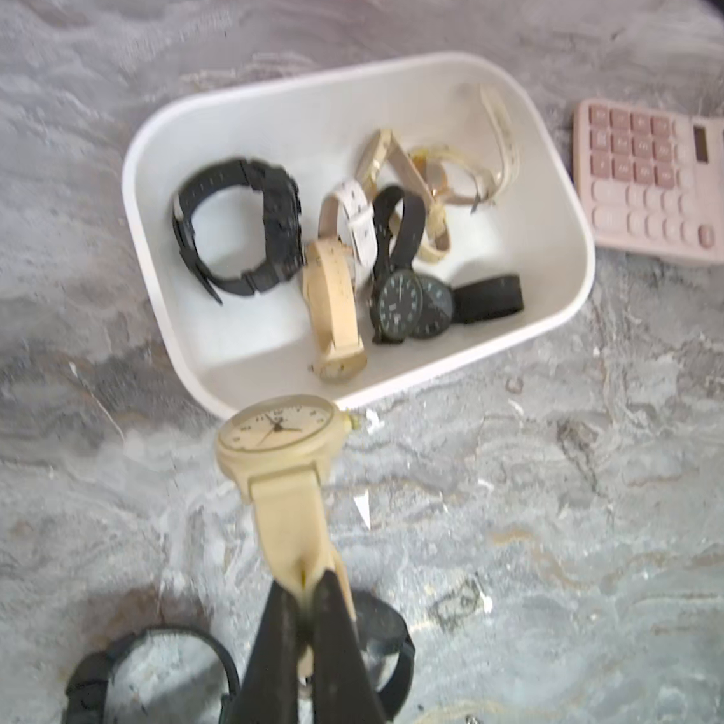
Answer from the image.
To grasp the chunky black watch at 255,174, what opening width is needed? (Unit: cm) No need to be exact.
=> My estimate is 7 centimeters.
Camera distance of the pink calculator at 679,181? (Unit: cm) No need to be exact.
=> Maybe 32 centimeters.
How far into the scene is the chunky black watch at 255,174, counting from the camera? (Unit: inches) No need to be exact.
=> Its depth is about 10 inches.
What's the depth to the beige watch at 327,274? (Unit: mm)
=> That's 224 millimeters.
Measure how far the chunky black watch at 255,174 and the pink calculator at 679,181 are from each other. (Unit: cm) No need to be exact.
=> Best guess: 32 centimeters.
